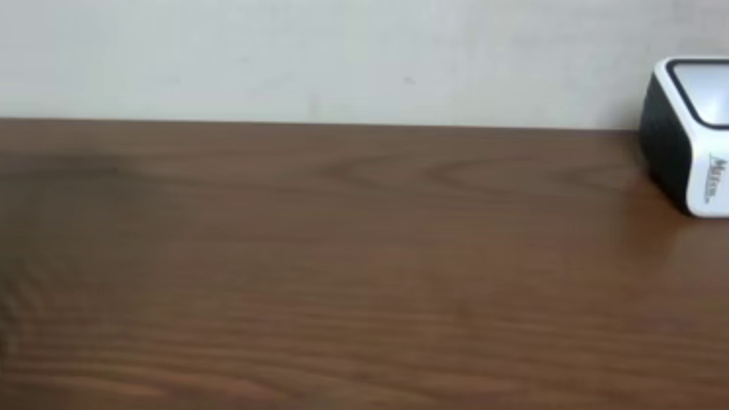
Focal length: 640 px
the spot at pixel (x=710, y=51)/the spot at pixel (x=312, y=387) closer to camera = spot at pixel (x=312, y=387)
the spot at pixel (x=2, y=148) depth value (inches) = 21.8
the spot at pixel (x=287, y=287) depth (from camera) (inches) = 15.5
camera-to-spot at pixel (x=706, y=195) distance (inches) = 18.0
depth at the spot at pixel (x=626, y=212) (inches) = 18.7
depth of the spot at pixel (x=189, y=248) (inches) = 16.8
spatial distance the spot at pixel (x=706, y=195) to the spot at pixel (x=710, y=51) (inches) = 7.3
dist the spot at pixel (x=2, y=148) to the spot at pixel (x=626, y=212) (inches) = 20.4
